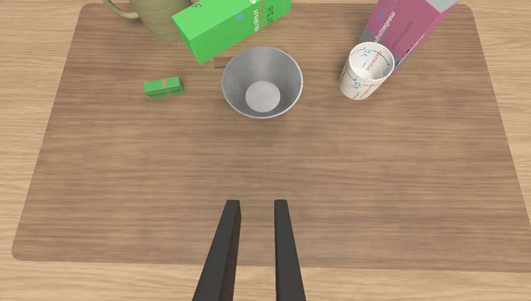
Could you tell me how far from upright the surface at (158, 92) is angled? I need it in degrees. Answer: 2
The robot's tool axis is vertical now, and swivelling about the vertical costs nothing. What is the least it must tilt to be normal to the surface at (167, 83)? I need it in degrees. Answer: 1
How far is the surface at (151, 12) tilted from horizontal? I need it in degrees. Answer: 89
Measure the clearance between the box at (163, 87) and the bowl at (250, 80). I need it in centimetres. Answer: 7.1
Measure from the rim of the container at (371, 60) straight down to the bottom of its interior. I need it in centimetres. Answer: 5.1
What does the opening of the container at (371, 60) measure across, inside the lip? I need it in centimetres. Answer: 5.7
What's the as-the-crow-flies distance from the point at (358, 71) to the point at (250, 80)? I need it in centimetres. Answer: 16.7
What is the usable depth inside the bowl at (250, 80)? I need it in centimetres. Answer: 4.2
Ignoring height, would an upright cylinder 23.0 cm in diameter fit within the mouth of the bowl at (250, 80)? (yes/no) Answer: no
